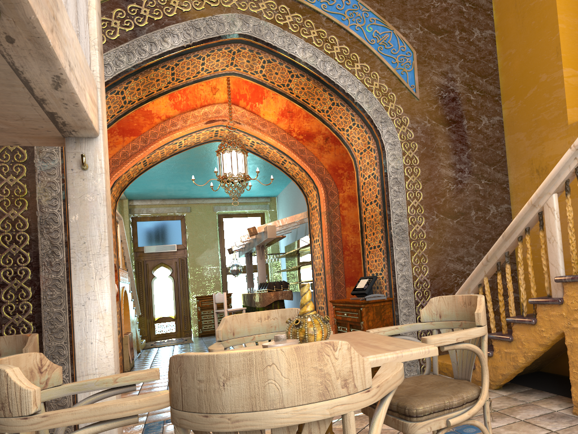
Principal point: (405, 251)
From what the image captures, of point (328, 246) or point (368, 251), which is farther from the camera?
point (328, 246)

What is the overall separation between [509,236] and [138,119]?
6.85 m

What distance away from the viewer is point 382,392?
1.52 m

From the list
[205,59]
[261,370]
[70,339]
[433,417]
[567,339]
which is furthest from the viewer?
[205,59]

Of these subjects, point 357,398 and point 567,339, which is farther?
point 567,339

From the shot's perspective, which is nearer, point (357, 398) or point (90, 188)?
point (357, 398)

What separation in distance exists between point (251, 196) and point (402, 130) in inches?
429

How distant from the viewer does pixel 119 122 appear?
8.02 metres

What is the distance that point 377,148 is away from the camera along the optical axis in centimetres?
659

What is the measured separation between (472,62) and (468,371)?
18.4ft

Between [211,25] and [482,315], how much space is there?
4982 mm

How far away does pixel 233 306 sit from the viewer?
15981 mm

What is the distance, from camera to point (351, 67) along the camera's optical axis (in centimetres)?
639

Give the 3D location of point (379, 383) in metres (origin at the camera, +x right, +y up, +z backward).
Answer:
(-0.07, -0.41, -1.51)

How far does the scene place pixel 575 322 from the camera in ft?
13.2

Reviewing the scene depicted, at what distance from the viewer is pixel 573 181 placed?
6.15m

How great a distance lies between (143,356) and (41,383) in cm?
1072

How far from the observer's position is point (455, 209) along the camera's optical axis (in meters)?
6.91

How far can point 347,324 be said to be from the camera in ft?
22.6

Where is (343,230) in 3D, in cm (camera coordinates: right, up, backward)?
(-122, 42, -952)

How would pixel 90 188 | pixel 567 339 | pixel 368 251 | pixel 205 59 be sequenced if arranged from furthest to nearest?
pixel 368 251
pixel 205 59
pixel 567 339
pixel 90 188

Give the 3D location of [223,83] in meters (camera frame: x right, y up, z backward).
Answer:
(-3.23, 2.93, -8.41)

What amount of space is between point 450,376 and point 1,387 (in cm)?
496
